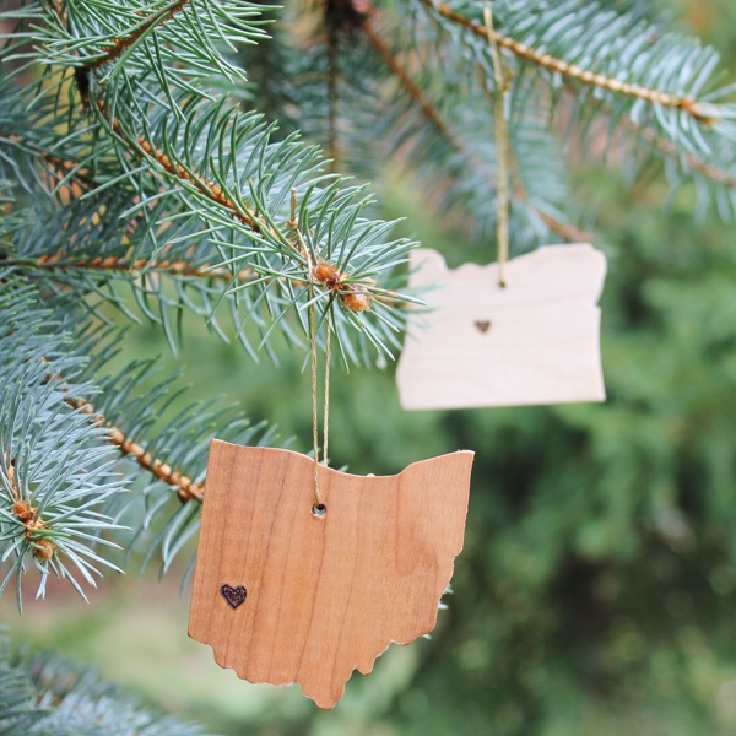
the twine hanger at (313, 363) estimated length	0.089 m.
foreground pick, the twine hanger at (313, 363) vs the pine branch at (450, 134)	The twine hanger.
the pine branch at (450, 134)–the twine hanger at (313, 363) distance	0.250 m.
